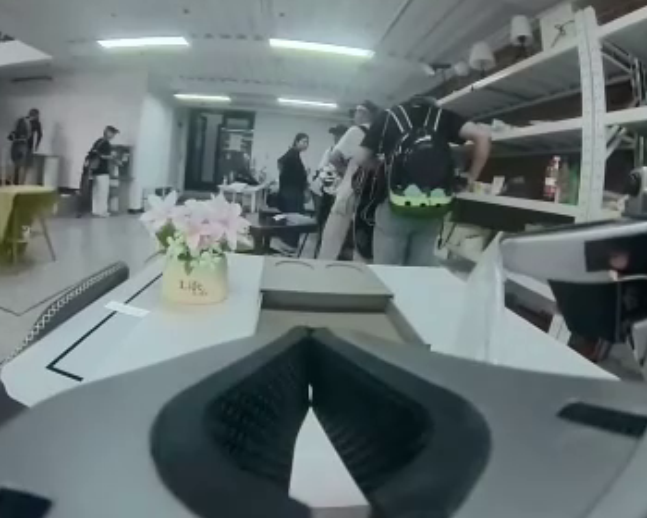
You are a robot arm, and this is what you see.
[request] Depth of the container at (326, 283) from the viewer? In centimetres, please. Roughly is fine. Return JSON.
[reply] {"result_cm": 52}
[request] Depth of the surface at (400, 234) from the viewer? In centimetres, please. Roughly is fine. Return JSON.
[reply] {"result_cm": 156}
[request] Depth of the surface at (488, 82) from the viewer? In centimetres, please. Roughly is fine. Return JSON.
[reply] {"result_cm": 156}
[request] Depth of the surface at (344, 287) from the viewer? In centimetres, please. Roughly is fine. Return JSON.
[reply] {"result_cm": 51}
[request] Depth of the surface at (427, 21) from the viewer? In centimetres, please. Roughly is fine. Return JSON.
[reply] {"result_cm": 226}
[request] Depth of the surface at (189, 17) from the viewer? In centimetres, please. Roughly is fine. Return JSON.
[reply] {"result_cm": 229}
